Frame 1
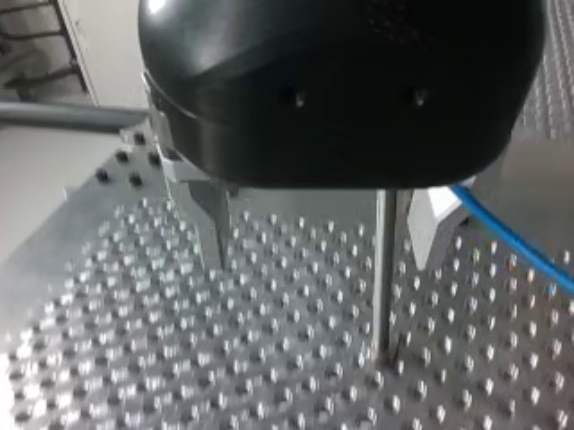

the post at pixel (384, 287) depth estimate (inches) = 9.7
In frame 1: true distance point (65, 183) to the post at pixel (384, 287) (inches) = 66.7
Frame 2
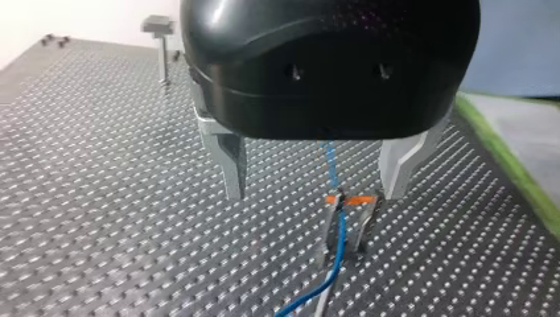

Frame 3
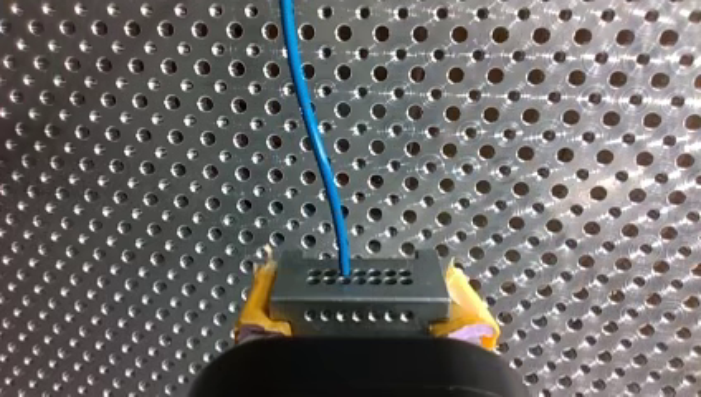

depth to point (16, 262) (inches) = 13.4
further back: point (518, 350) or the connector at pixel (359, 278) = point (518, 350)
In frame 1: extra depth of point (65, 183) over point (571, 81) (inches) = 49.8
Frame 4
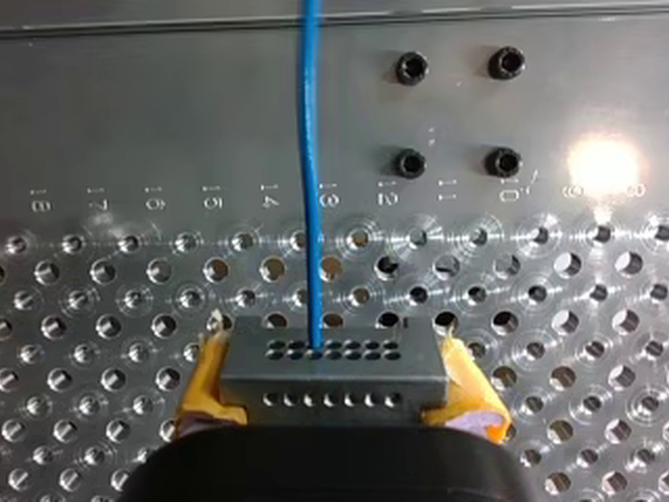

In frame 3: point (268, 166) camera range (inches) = 11.5
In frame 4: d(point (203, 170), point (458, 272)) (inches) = 3.7
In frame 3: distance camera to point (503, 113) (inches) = 10.5
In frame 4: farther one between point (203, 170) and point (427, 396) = point (203, 170)
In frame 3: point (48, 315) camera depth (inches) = 14.0
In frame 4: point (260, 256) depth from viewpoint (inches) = 8.6
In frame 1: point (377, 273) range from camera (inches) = 9.6
